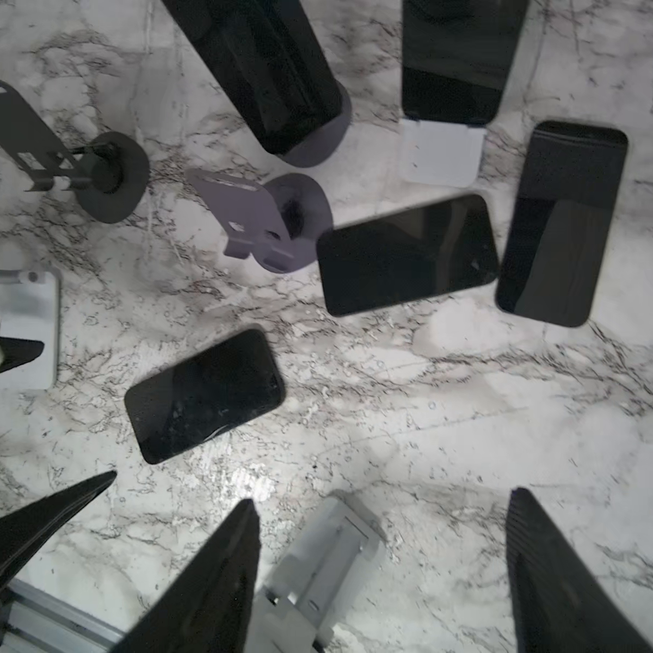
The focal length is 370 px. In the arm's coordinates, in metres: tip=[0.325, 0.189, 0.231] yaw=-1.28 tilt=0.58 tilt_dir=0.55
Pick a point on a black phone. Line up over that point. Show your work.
Black phone: at (219, 388)
Where the gripper would land: (400, 400)
Error right in the image ≈ -0.162 m
Error up in the image ≈ 0.009 m
Image right, in the arm's axes = (cos(yaw), sin(yaw)) = (cos(-1.28), sin(-1.28)) = (0.287, -0.958)
Image up, in the arm's axes = (-sin(yaw), cos(yaw)) = (0.958, 0.287)
Move = error right · image right + error up · image up = -0.162 · (0.287, -0.958) + 0.009 · (0.958, 0.287) = (-0.038, 0.158) m
Goal = tip + move = (0.325, 0.189) + (-0.038, 0.158) = (0.287, 0.347) m
Length of the move = √((-0.038)² + 0.158²) = 0.163 m
Already lined up (within 0.02 m)? 0.163 ≥ 0.02, so no
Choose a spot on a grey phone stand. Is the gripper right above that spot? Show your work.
Grey phone stand: at (102, 168)
Where the gripper would land: (400, 400)
Error right in the image ≈ -0.288 m
Error up in the image ≈ 0.209 m
Image right, in the arm's axes = (cos(yaw), sin(yaw)) = (cos(-1.28), sin(-1.28)) = (0.287, -0.958)
Image up, in the arm's axes = (-sin(yaw), cos(yaw)) = (0.958, 0.287)
Move = error right · image right + error up · image up = -0.288 · (0.287, -0.958) + 0.209 · (0.958, 0.287) = (0.118, 0.336) m
Goal = tip + move = (0.325, 0.189) + (0.118, 0.336) = (0.443, 0.525) m
Length of the move = √(0.118² + 0.336²) = 0.356 m
Lined up (within 0.02 m)? 0.356 ≥ 0.02, so no
